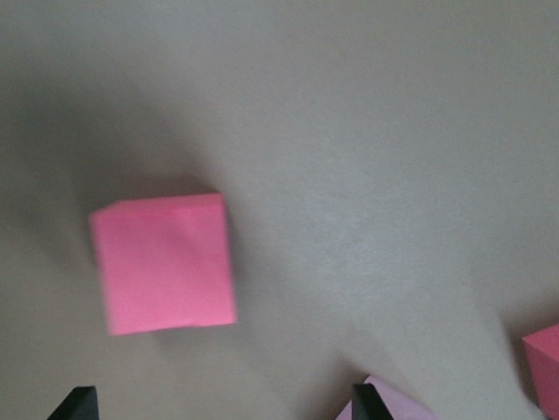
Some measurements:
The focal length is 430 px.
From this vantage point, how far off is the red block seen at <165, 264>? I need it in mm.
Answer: 193 millimetres or so.
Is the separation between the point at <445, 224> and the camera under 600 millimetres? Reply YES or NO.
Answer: YES
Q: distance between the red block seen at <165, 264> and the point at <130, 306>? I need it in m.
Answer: Somewhere around 0.026 metres.
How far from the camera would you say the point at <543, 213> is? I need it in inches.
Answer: I'd estimate 11.1 inches.
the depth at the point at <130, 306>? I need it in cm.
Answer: I'd estimate 19.3 centimetres.
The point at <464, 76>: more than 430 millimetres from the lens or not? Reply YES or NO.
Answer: NO
